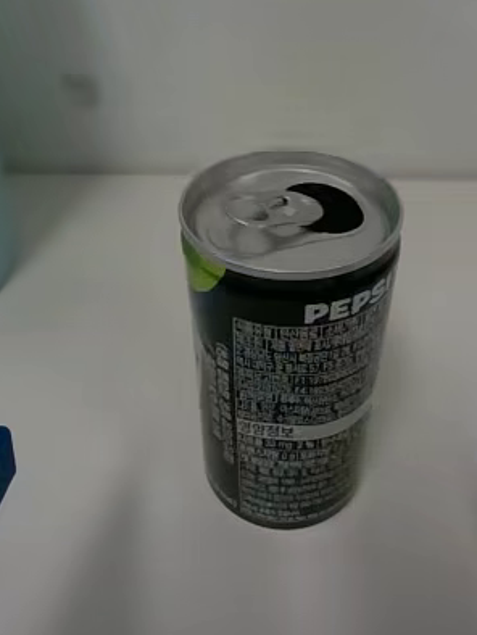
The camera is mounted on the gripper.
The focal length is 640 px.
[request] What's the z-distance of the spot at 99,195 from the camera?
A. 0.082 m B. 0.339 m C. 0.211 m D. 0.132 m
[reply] B. 0.339 m
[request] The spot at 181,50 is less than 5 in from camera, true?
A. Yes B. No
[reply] B. No
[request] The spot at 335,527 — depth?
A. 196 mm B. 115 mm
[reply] A. 196 mm
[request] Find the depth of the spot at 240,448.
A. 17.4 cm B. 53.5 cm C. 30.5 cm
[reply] A. 17.4 cm
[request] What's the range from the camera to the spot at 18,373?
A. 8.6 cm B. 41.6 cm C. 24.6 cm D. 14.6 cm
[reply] C. 24.6 cm
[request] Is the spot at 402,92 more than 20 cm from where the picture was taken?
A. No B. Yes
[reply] B. Yes
